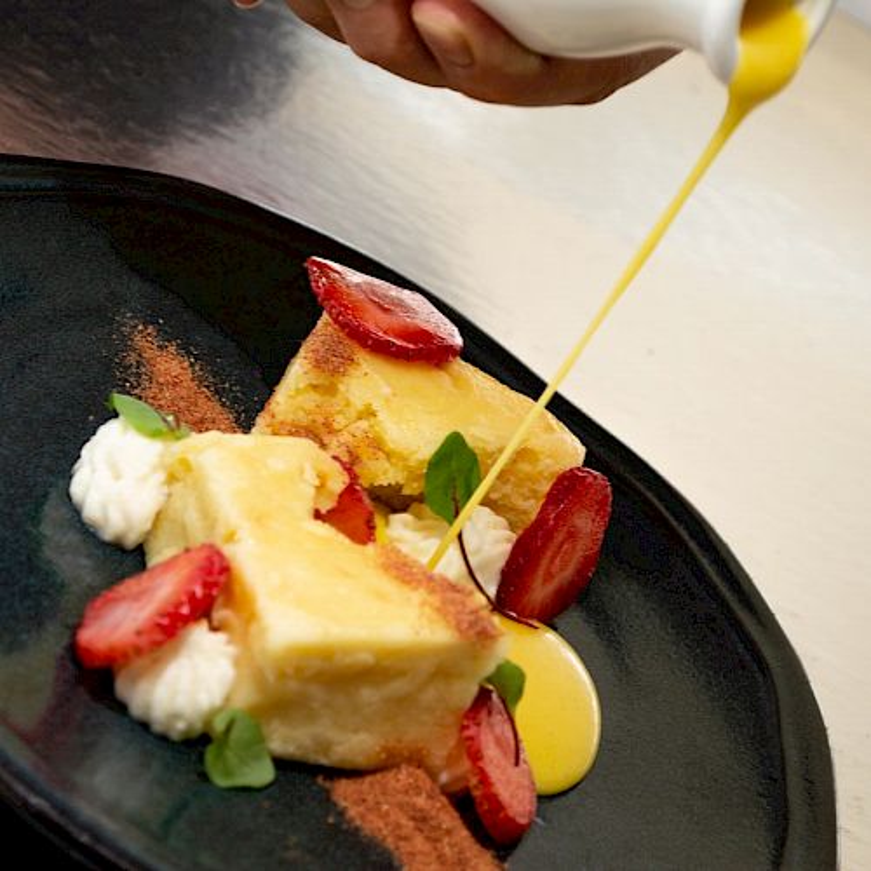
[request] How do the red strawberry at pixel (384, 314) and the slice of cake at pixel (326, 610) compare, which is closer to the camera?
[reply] Should be the slice of cake.
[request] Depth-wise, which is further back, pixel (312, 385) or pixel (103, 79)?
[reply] I think pixel (103, 79).
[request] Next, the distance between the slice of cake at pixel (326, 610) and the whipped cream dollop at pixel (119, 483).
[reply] The distance is about 6cm.
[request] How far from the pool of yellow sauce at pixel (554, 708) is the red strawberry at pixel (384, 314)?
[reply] That's roughly 10cm.
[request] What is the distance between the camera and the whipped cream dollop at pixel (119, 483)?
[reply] It's 43cm away.
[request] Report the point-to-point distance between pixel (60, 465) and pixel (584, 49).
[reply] About 14cm.
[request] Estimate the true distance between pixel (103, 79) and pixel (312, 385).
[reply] I get 19cm.
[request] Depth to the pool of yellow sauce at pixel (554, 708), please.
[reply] It's roughly 46cm from the lens.
